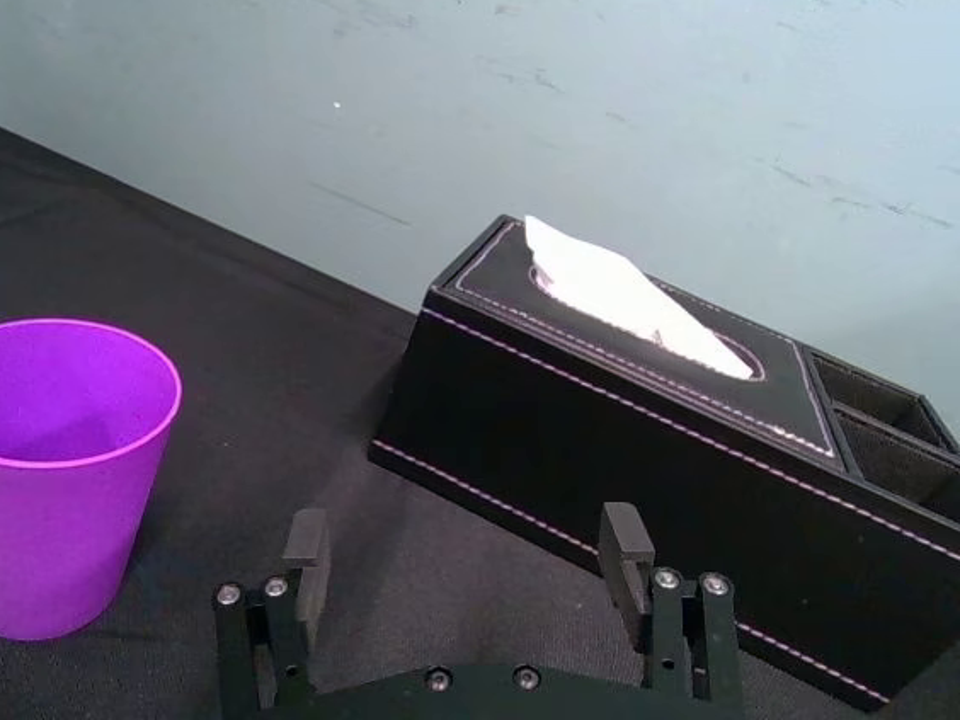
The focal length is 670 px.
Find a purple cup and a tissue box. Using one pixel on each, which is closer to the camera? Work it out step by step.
Purple cup: at (41, 480), depth ≈ 15.6 cm
Tissue box: at (637, 412), depth ≈ 25.9 cm
Comparison: 15.6 < 25.9
Closer: purple cup
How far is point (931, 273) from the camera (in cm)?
56.2
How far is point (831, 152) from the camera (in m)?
0.550
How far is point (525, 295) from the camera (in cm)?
29.0
